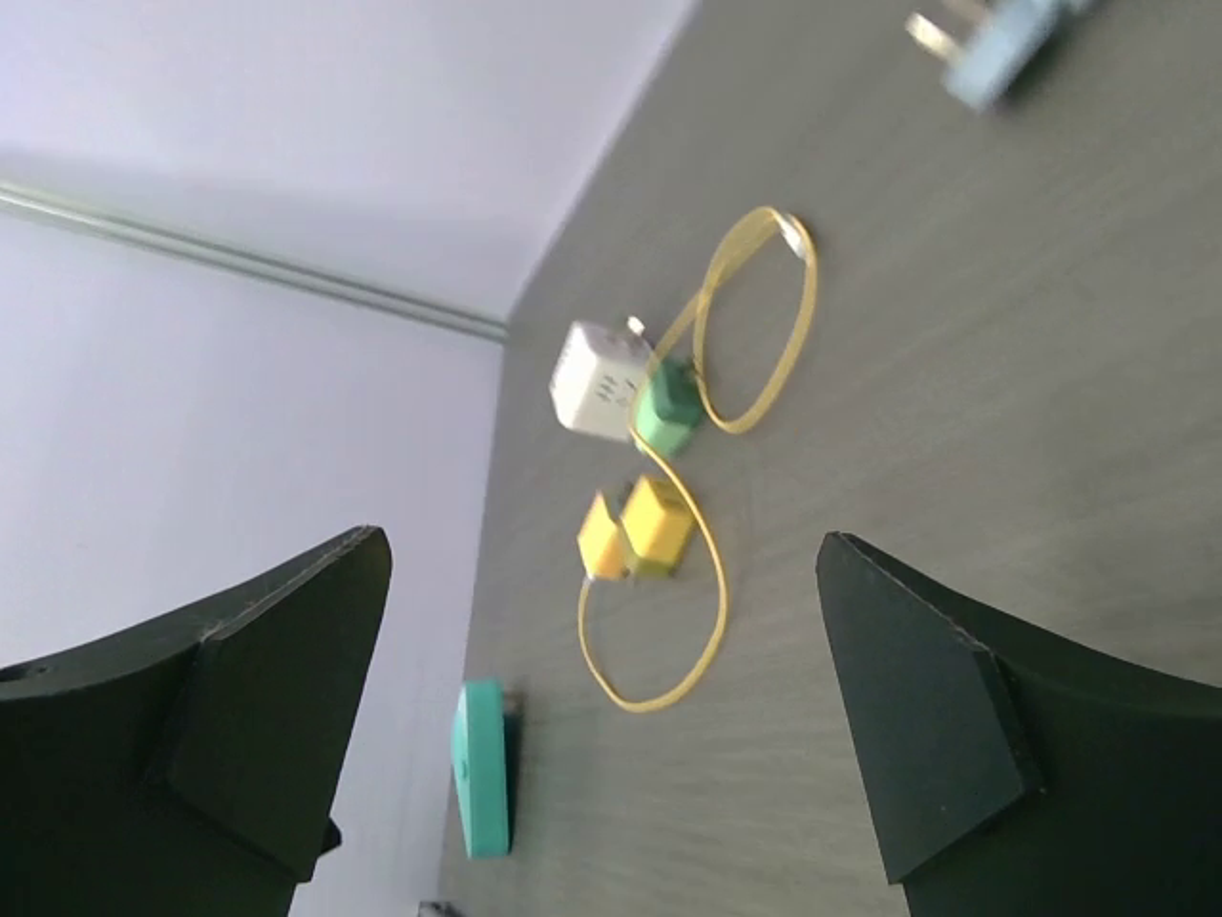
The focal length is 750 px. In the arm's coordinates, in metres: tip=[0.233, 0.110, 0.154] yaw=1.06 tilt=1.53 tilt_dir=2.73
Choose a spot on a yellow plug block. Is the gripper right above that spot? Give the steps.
Yellow plug block: at (655, 520)
Spot straight below the gripper: (1097, 643)
Gap right in the picture: about -0.199 m
Gap up in the picture: about 0.130 m
Picture right, in the arm's axes = (cos(yaw), sin(yaw)) = (cos(1.06), sin(1.06)) = (0.489, 0.872)
Picture up, in the arm's axes = (-sin(yaw), cos(yaw)) = (-0.872, 0.489)
Move = gap right * picture right + gap up * picture up = -0.199 * (0.489, 0.872) + 0.130 * (-0.872, 0.489) = (-0.211, -0.110) m
New position = tip + move = (0.233, 0.110) + (-0.211, -0.110) = (0.022, 0.000) m
Distance to move = sqrt((-0.211)^2 + (-0.110)^2) = 0.238 m
Lined up (within 0.02 m)? 0.238 >= 0.02, so no
